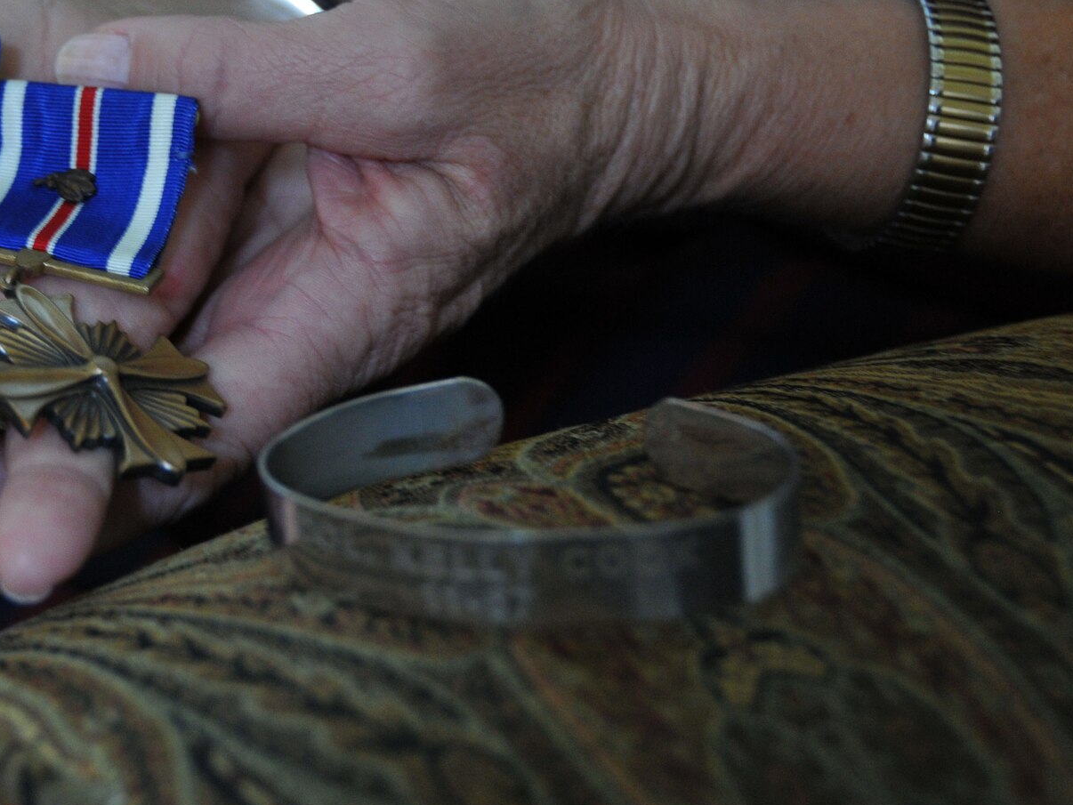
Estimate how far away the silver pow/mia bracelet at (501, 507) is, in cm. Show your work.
Edges: (258, 477), (794, 528)
Real size ≈ 6.6 cm
Size in the image = √((794 − 258)² + (528 − 477)²) = 538 px
Focal length ≈ 3170 px
Distance from the camera = focal length × real size / size in the image = 3170 × 6.6 / 538 = 38.9 cm
